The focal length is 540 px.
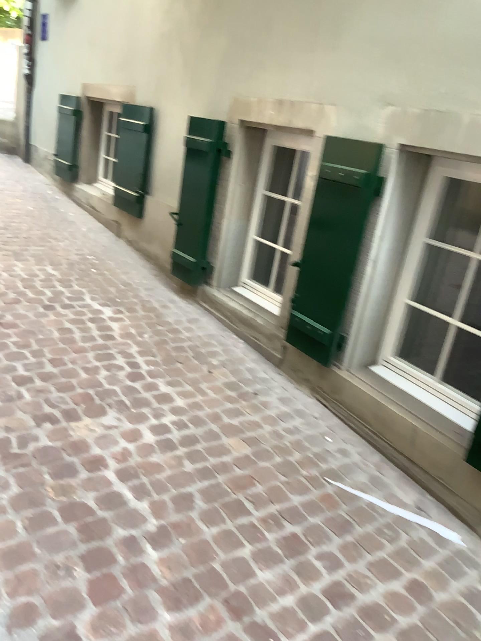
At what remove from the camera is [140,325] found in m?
3.09

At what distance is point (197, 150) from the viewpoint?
3.33 meters

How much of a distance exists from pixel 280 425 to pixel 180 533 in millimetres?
822

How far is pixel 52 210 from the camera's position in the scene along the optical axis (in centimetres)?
496

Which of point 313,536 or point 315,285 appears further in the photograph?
point 315,285

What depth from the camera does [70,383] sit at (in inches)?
93.2

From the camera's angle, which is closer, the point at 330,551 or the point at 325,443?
the point at 330,551

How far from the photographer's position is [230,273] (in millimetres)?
3494

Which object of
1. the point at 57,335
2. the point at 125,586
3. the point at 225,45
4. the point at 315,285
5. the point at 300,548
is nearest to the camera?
the point at 125,586

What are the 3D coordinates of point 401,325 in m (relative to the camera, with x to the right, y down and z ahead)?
(0.77, 0.06, 2.57)

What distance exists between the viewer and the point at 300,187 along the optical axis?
3.44m

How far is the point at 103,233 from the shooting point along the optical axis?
464cm

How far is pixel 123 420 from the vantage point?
2.19m

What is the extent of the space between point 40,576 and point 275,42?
2.60 metres

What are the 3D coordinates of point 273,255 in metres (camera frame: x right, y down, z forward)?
(0.22, -0.38, 3.47)

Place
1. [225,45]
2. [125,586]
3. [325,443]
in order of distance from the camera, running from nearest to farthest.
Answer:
[125,586], [325,443], [225,45]

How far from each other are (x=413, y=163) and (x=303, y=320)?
0.91m

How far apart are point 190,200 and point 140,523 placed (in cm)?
220

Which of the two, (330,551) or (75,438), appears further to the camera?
(75,438)

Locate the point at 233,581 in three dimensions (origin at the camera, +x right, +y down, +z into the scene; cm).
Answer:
(-2, 78, 156)

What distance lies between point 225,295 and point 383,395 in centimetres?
140

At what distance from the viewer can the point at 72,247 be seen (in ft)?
13.6

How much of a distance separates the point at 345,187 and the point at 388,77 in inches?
18.9
